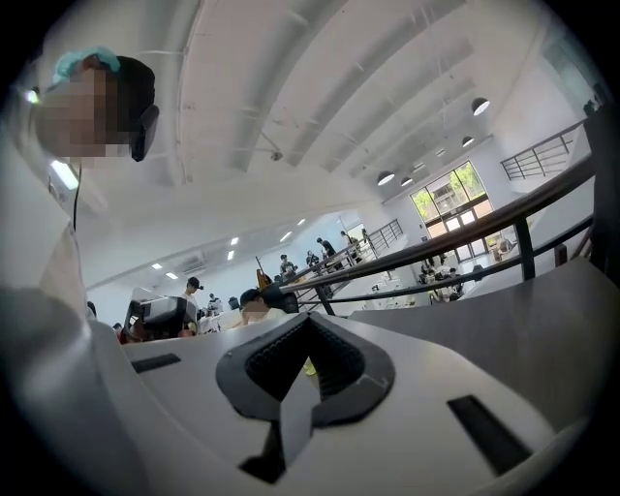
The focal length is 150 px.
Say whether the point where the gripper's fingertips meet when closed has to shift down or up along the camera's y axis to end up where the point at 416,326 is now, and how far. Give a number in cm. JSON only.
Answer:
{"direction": "down", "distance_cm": 27.6}

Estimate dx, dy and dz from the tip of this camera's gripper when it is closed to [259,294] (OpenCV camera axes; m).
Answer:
(-0.459, 0.380, 1.188)

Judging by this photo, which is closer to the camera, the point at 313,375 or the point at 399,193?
the point at 313,375

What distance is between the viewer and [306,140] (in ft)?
9.98

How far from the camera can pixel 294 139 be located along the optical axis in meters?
2.88

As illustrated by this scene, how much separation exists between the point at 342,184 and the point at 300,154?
2.00 metres

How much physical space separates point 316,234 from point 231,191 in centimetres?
379.5

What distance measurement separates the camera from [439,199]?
15.142 ft

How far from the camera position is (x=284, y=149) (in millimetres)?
3034

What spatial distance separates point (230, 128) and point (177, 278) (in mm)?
6320

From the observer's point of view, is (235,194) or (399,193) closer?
(235,194)

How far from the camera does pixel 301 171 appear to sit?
12.931ft

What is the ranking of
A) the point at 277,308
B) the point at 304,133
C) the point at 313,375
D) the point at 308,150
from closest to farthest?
1. the point at 313,375
2. the point at 277,308
3. the point at 304,133
4. the point at 308,150

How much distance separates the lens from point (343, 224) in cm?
557.3

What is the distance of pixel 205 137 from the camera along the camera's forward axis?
170.3 cm

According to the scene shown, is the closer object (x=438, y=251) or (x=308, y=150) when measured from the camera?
(x=438, y=251)

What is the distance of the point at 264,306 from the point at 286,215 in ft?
7.87

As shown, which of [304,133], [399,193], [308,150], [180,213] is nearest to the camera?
[180,213]

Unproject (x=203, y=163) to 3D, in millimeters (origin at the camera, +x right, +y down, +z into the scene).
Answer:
(-1918, -1550, 2126)

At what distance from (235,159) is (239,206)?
3.222ft

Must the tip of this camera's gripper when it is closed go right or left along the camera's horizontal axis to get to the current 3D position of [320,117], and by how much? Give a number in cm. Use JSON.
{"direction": "right", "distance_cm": 23.4}

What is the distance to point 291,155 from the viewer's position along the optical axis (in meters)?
3.29

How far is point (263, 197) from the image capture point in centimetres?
311.6

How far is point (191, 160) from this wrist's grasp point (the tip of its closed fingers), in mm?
2928

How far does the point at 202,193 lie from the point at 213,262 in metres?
4.61

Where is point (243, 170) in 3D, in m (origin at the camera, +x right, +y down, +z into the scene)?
(-1.454, -1.713, 2.887)

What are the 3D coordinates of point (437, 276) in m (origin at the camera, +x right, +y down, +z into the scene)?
(4.589, 1.013, 4.275)
